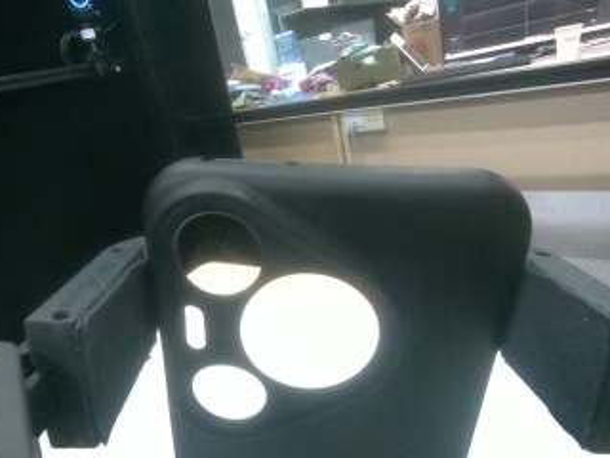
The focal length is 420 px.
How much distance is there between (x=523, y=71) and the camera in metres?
1.05

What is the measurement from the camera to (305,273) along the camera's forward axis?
8.4 centimetres

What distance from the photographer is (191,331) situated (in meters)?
0.09

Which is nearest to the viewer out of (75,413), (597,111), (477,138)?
(75,413)

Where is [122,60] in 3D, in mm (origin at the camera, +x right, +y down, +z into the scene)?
(-606, -562, 1344)

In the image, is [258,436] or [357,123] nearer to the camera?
[258,436]

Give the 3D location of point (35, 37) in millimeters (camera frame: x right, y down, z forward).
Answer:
(-785, -559, 1159)

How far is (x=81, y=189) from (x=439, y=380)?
4.663ft

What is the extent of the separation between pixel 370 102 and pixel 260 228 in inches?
45.07

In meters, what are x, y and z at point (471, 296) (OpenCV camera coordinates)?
(0.033, 0.014, 0.085)

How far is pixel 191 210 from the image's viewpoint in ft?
0.27

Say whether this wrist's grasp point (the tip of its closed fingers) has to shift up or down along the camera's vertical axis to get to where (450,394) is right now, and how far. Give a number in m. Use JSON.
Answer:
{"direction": "down", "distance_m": 0.029}

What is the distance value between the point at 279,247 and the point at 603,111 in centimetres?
156.8

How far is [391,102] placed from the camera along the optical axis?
3.641 feet

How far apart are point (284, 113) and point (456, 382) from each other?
1.30 metres

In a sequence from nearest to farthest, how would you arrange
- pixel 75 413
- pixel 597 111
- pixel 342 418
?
1. pixel 75 413
2. pixel 342 418
3. pixel 597 111

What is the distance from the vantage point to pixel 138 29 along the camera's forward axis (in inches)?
51.51

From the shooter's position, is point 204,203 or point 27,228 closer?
point 204,203

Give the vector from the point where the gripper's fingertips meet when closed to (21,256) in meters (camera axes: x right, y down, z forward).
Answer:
(-0.804, 0.072, 1.014)

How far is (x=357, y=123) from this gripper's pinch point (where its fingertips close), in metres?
1.62

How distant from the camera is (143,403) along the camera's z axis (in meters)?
0.40

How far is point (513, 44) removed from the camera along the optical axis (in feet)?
5.18

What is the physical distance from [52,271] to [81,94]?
22.15 inches

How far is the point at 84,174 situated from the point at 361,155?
1042 mm

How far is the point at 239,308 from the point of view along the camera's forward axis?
0.09 meters

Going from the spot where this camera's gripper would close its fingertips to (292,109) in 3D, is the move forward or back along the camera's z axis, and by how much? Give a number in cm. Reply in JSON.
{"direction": "forward", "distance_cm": 120.2}

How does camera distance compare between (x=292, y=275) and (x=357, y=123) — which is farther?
(x=357, y=123)
